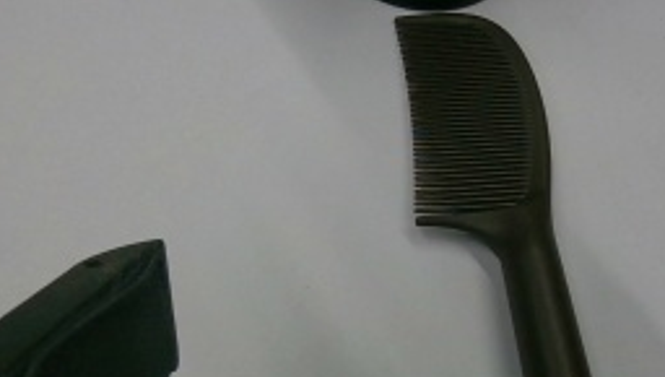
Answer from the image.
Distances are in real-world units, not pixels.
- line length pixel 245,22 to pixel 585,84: 142 millimeters.
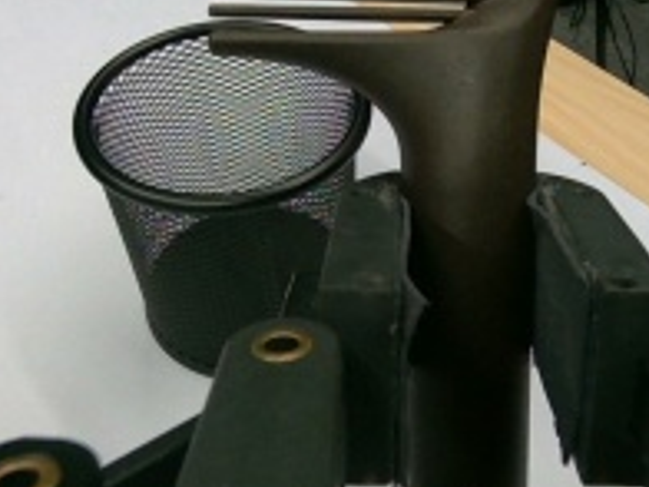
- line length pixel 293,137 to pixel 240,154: 22 millimeters.
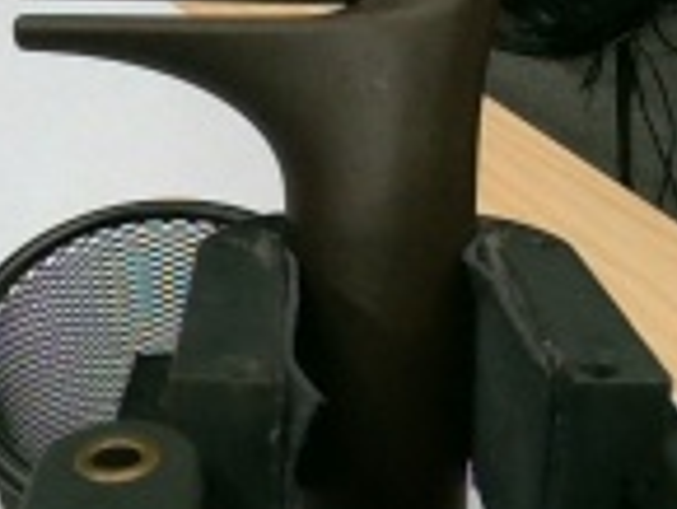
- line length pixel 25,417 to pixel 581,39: 1519 millimeters.
